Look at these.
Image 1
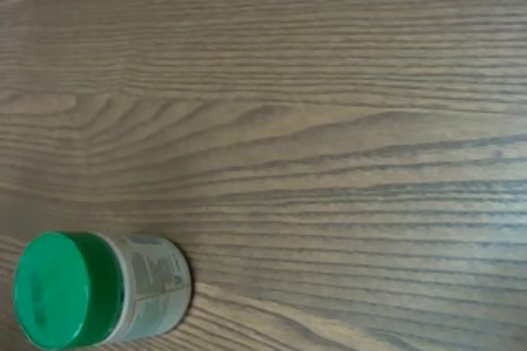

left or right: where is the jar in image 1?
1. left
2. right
1
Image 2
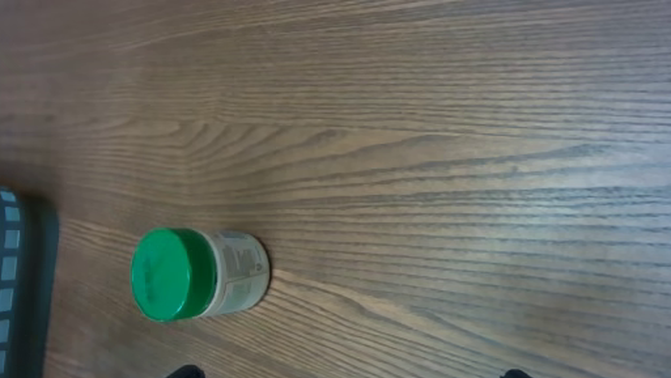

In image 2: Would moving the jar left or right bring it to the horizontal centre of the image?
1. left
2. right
2
